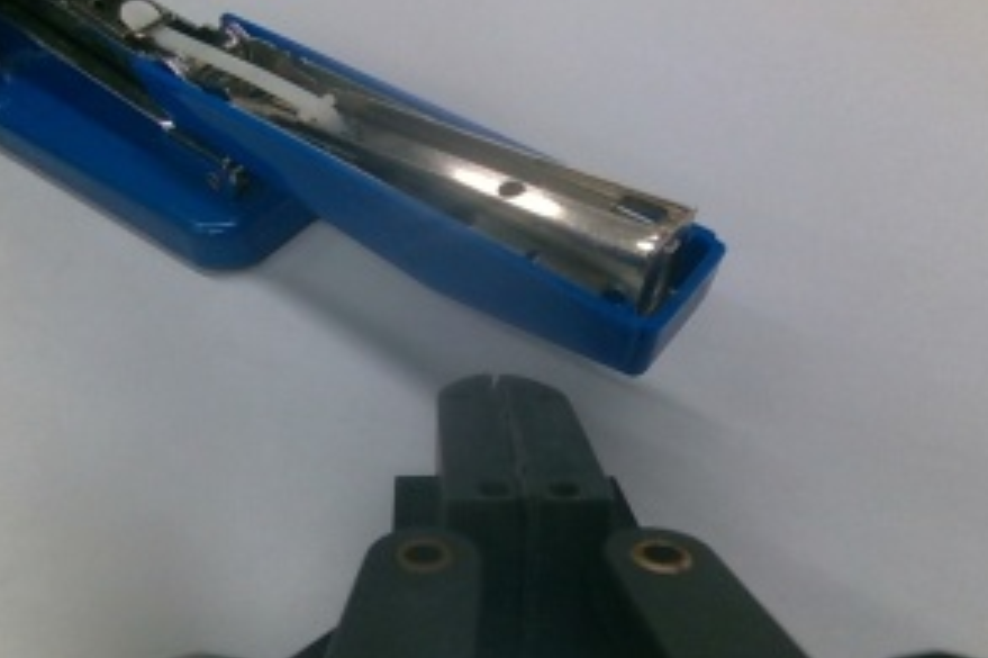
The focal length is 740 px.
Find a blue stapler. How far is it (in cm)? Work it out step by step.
Pixel: (210, 129)
Edges: (208, 269), (303, 45)
Size in pixels = √((303 - 208)² + (269 - 45)²) = 243 px
True size ≈ 4.8 cm
Depth = focal length × true size / size in pixels = 740 × 4.8 / 243 = 14.6 cm
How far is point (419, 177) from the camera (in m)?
0.119
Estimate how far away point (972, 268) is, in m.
0.156
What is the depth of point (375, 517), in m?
0.122
